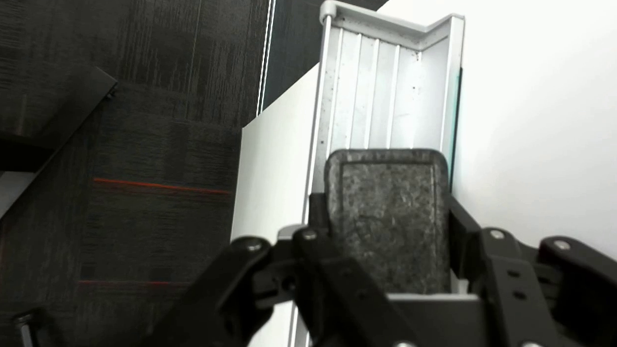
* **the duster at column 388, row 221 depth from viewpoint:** 14.4 centimetres
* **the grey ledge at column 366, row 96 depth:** 21.2 centimetres
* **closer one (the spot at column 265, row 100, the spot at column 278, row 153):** the spot at column 278, row 153
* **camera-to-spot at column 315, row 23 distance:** 136.7 centimetres
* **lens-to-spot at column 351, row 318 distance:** 7.9 centimetres
